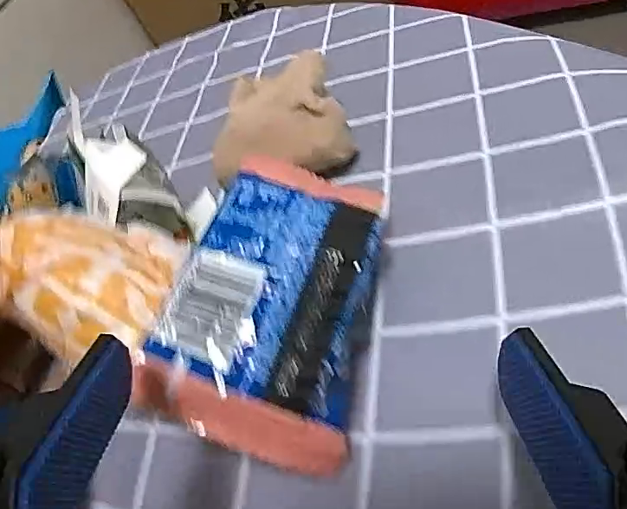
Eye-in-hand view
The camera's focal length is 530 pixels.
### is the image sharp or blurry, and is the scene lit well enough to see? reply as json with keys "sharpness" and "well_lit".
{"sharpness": "blurry", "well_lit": true}

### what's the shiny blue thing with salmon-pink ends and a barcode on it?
it looks like a sealed snack packet or wrapper.

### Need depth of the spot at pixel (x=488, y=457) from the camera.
12.6 centimetres

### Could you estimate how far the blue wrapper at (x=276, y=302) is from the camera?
14.3 centimetres

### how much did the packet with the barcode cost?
can't tell from the photo

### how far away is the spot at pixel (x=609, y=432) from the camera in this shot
7.8 centimetres

